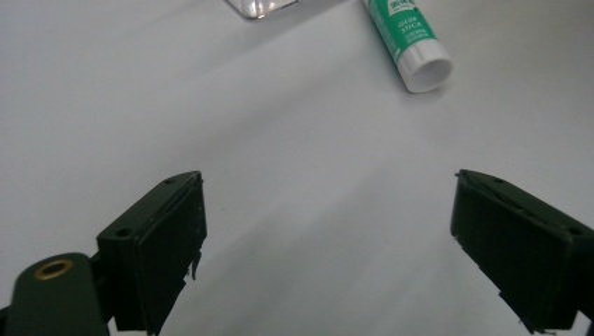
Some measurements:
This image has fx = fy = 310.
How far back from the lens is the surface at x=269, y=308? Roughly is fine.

0.12 metres

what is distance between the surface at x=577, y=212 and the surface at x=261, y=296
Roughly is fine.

0.15 metres

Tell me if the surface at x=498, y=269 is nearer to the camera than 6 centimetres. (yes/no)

No

